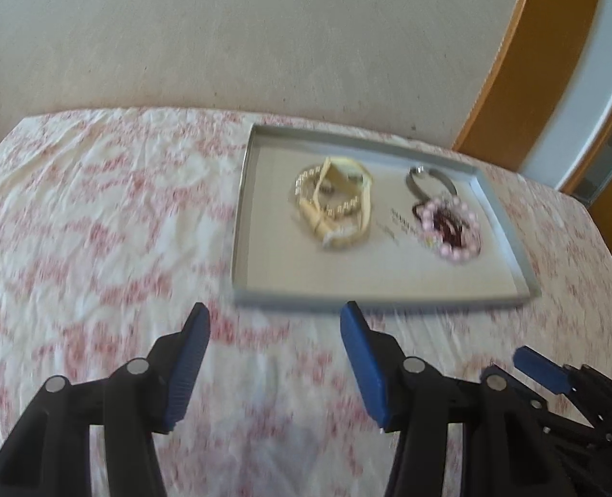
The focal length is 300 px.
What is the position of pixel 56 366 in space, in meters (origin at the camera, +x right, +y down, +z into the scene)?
(-0.166, 0.084, 0.135)

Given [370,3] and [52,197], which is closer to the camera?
[52,197]

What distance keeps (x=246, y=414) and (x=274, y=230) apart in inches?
5.68

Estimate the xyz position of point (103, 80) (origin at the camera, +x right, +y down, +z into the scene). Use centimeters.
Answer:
(-27.3, -23.2, 28.6)

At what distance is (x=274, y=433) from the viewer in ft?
0.50

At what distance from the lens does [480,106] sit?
13.70 inches

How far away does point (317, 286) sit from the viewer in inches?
8.68

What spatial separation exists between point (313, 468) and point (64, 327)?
19.2 cm

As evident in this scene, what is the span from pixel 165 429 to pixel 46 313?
7.08 inches

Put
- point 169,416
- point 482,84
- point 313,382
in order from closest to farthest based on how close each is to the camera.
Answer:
1. point 169,416
2. point 313,382
3. point 482,84

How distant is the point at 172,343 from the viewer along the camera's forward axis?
8.5 centimetres

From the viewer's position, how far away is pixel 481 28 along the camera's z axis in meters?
0.26

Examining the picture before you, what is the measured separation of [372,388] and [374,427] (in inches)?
4.62

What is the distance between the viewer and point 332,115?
382 millimetres

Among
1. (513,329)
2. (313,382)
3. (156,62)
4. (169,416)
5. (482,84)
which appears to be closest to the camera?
(169,416)

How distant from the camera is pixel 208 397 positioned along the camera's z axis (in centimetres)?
15.7

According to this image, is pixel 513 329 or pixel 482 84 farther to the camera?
pixel 482 84

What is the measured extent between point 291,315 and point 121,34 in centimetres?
38.2

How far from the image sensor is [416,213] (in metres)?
0.29

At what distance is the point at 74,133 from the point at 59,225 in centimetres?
16.2

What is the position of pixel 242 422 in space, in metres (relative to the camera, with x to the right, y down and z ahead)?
(-0.035, 0.106, 0.154)

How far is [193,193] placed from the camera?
0.25 m

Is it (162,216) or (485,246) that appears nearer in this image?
(162,216)
